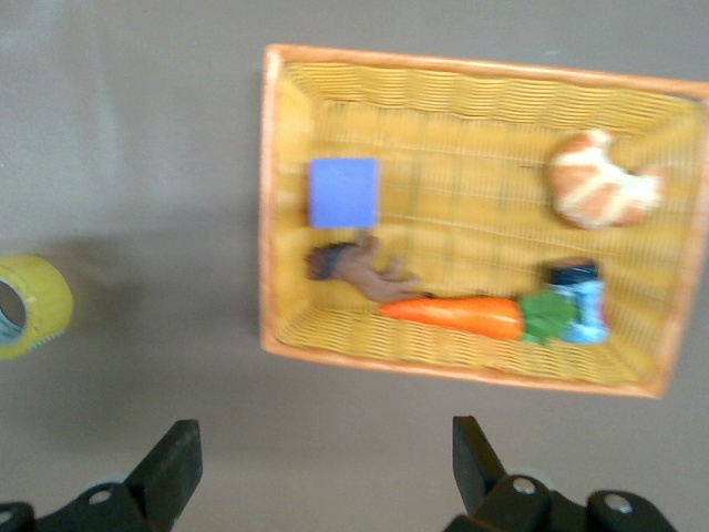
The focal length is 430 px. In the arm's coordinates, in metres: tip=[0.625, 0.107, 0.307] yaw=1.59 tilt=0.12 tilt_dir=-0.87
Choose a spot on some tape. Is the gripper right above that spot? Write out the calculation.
Tape: at (36, 294)
Spot straight below the gripper: (368, 273)
Offset right in the image: about -0.349 m
Offset up in the image: about -0.017 m
Image right, in the arm's axes = (cos(yaw), sin(yaw)) = (cos(1.59), sin(1.59)) = (-0.019, 1.000)
Image up, in the arm's axes = (-sin(yaw), cos(yaw)) = (-1.000, -0.019)
Move = offset right * image right + offset up * image up = -0.349 * (-0.019, 1.000) + (-0.017) * (-1.000, -0.019) = (0.024, -0.349) m
Goal = tip + move = (0.625, 0.107) + (0.024, -0.349) = (0.649, -0.242) m
Length of the move = sqrt(0.024^2 + (-0.349)^2) = 0.350 m
Lined up (within 0.02 m)? 0.350 >= 0.02, so no
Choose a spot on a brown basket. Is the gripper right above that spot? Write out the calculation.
Brown basket: at (461, 133)
Spot straight below the gripper: (368, 273)
Offset right in the image: about 0.094 m
Offset up in the image: about 0.140 m
Image right, in the arm's axes = (cos(yaw), sin(yaw)) = (cos(1.59), sin(1.59)) = (-0.019, 1.000)
Image up, in the arm's axes = (-sin(yaw), cos(yaw)) = (-1.000, -0.019)
Move = offset right * image right + offset up * image up = 0.094 * (-0.019, 1.000) + 0.140 * (-1.000, -0.019) = (-0.142, 0.091) m
Goal = tip + move = (0.625, 0.107) + (-0.142, 0.091) = (0.483, 0.198) m
Length of the move = sqrt((-0.142)^2 + 0.091^2) = 0.169 m
Lined up (within 0.02 m)? 0.169 >= 0.02, so no
